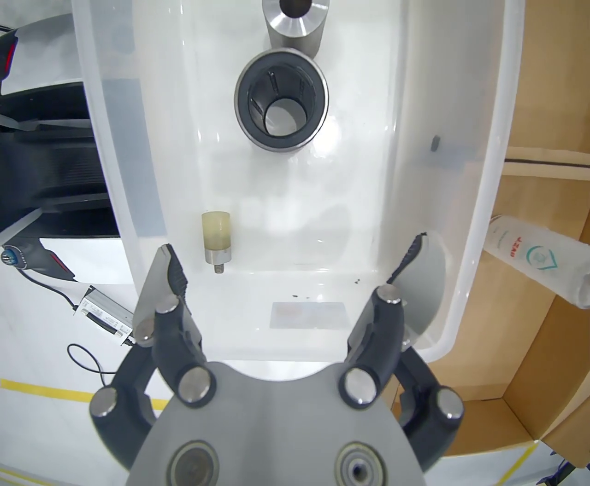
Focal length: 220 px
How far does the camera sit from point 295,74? Around 12.3 centimeters.
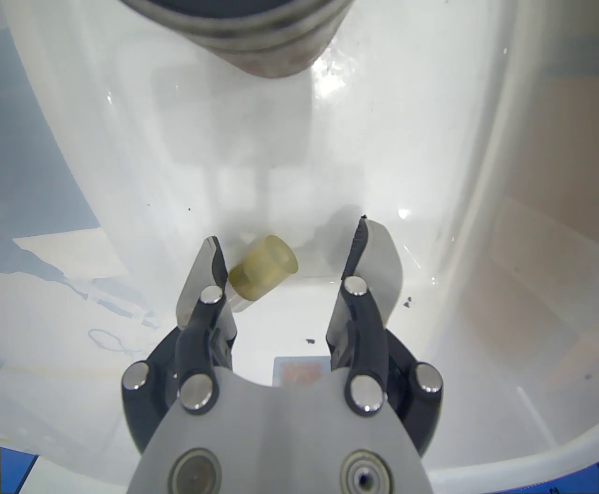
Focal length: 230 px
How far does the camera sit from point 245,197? Around 11.7 centimeters.
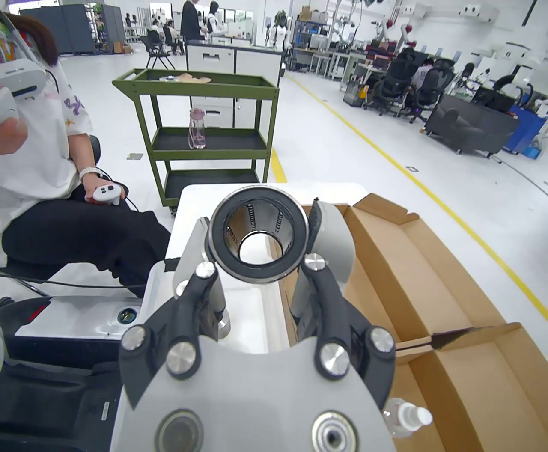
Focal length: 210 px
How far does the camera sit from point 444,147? Around 263.6 centimeters.
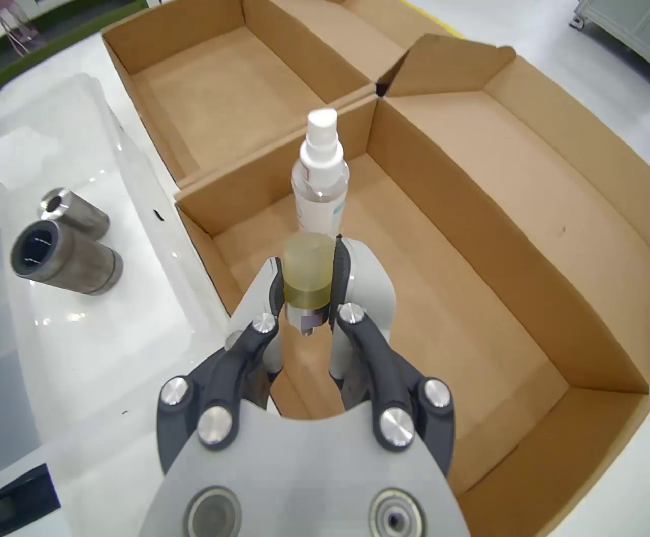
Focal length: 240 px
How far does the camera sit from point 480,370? Around 20.4 centimeters.
